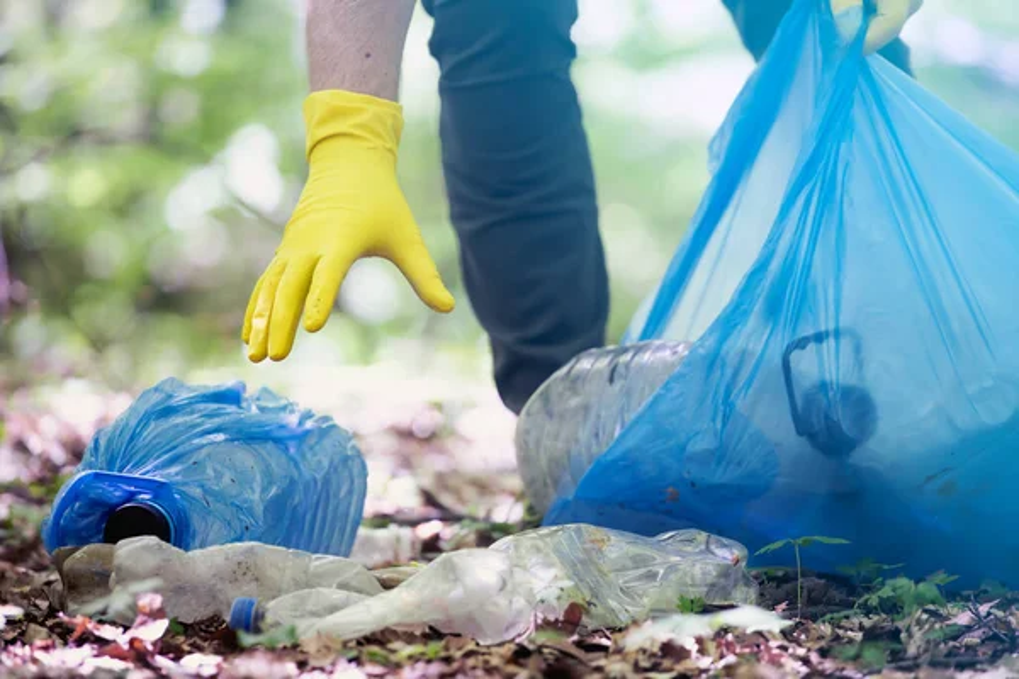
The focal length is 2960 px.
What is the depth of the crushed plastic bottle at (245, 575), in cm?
220.0
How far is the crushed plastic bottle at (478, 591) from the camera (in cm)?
217.8
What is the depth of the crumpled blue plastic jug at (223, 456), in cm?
236.4
